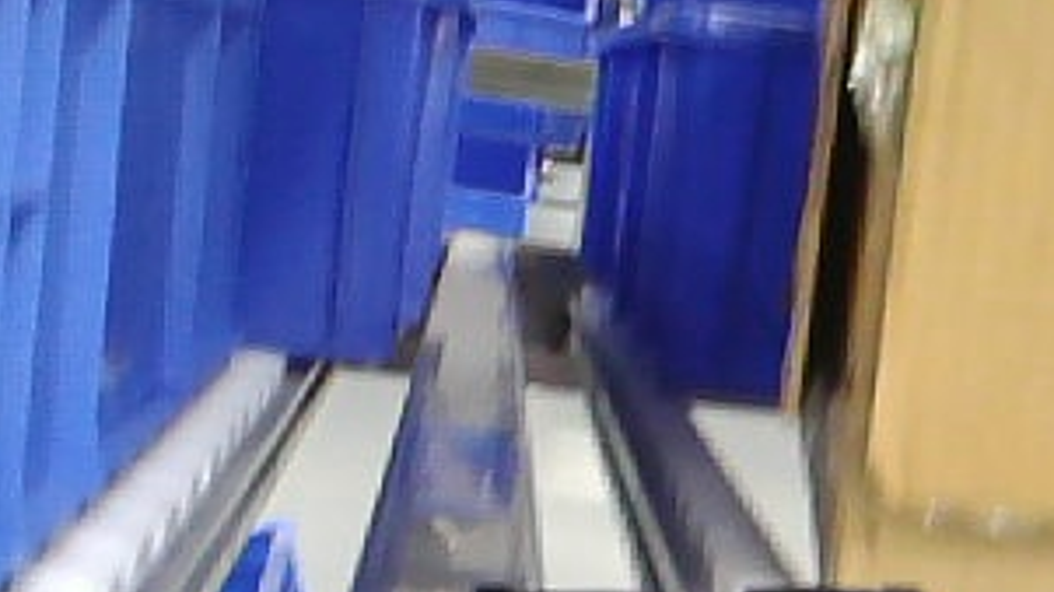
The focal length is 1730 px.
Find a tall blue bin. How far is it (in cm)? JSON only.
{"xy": [709, 92], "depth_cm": 72.8}
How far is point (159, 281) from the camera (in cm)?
52.0
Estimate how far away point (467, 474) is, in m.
0.446
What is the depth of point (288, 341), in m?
0.710
